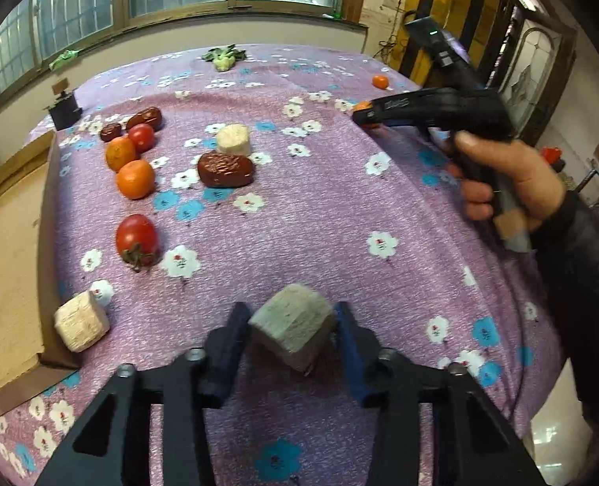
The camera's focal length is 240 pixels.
In the actual world, the point at [351, 320] is how far from the point at [312, 401] (meters)?
Answer: 0.047
So how far away from us is the point at [212, 334] in this picture (meters)?
Answer: 0.089
Checking: how far is the point at [350, 410] from my camera right now (meters)?
Answer: 0.100
hey which is further back, the point at [102, 187] or the point at [159, 253]
Answer: point at [102, 187]
Give an estimate of the distance between the point at [159, 253] and the point at [212, 334]. Report lengths in meters.
Answer: 0.077
Estimate the camera's range to the point at [351, 320]. Report lengths in meters.
Answer: 0.101
Determine whether the point at [312, 401] is positioned farther from the camera than the point at [221, 186]. True or false?
Answer: false
